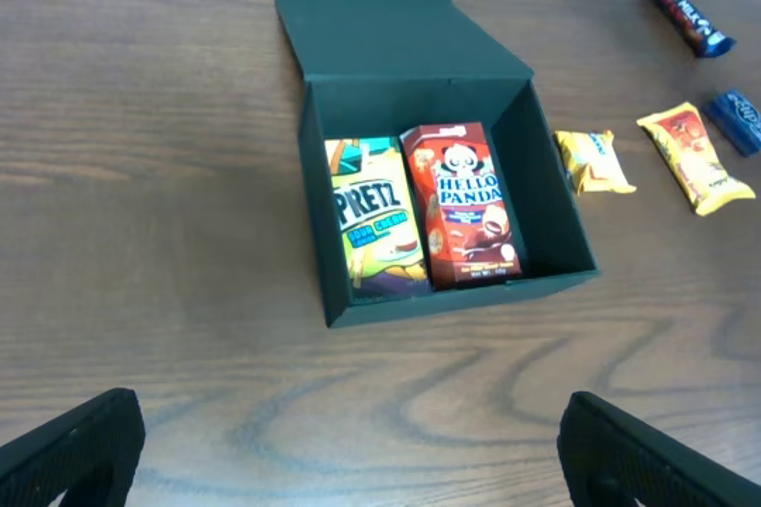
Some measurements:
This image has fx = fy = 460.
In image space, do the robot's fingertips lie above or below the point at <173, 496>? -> above
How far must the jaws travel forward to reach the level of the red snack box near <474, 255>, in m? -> 0.254 meters
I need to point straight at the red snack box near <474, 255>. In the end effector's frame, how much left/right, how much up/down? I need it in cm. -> right by 10.0 centimeters; down by 8.8 centimeters
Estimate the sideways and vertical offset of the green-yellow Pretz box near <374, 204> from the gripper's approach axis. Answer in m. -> right by 0.022 meters; down by 0.057 meters
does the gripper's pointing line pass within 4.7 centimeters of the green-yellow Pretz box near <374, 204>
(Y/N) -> N
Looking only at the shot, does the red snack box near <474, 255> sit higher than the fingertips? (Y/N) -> Y
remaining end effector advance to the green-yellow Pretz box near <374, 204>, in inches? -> 11.3 inches
